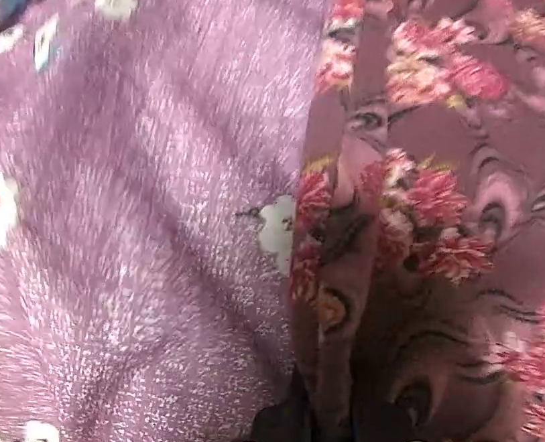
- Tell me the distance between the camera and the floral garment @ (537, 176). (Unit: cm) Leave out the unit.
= 13.4
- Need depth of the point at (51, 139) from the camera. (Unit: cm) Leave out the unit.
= 11.3
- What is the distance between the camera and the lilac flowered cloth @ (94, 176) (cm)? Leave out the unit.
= 11.4
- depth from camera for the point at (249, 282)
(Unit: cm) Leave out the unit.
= 11.7
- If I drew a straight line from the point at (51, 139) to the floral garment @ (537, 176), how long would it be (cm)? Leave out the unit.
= 17.0
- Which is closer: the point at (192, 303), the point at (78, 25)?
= point at (192, 303)
